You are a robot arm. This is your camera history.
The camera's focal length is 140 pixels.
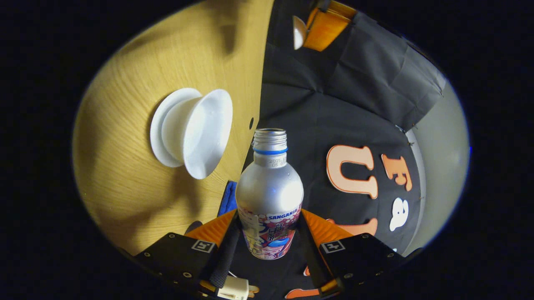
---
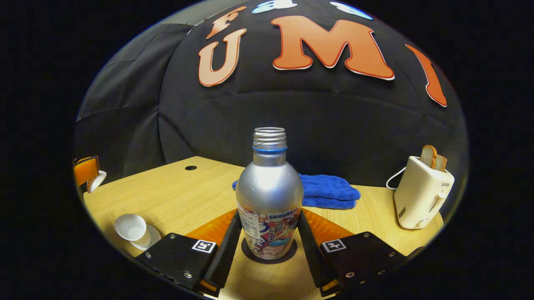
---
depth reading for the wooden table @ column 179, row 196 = 290 millimeters
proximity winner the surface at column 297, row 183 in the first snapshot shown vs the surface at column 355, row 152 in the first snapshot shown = the surface at column 297, row 183 in the first snapshot shown
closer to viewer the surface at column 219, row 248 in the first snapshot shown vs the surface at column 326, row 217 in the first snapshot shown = the surface at column 219, row 248 in the first snapshot shown
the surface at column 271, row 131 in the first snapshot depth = 95 millimeters
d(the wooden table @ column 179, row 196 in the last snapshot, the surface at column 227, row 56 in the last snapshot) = 561 millimeters
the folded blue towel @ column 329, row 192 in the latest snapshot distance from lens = 283 millimeters
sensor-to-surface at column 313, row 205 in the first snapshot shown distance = 444 millimeters
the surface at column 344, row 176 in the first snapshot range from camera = 500 millimeters
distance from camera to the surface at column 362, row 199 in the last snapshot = 276 millimeters
